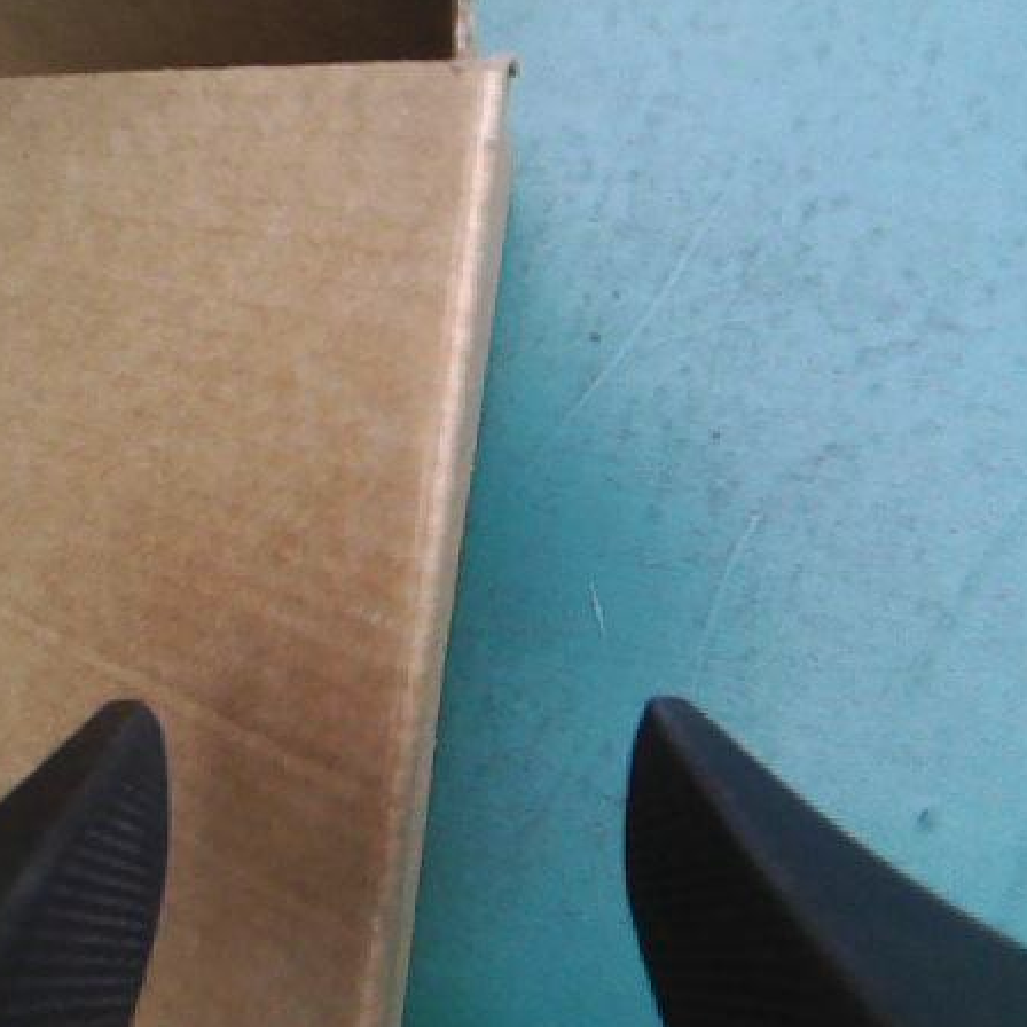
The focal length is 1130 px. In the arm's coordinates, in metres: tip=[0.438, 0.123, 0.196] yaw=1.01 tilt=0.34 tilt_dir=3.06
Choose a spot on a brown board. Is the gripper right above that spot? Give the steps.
Brown board: pixel (216, 445)
Spot straight below the gripper: (404, 744)
Error right in the picture ≈ -0.028 m
Error up in the picture ≈ 0.034 m
Picture right, in the arm's axes = (cos(yaw), sin(yaw)) = (cos(1.01), sin(1.01)) = (0.532, 0.847)
Picture up, in the arm's axes = (-sin(yaw), cos(yaw)) = (-0.847, 0.532)
Move = error right × picture right + error up × picture up = -0.028 × (0.532, 0.847) + 0.034 × (-0.847, 0.532) = (-0.044, -0.006) m
Target = tip + move = (0.438, 0.123) + (-0.044, -0.006) = (0.394, 0.117) m
Length of the move = √((-0.044)² + (-0.006)²) = 0.044 m
Lined up (within 0.02 m)? 0.044 ≥ 0.02, so no
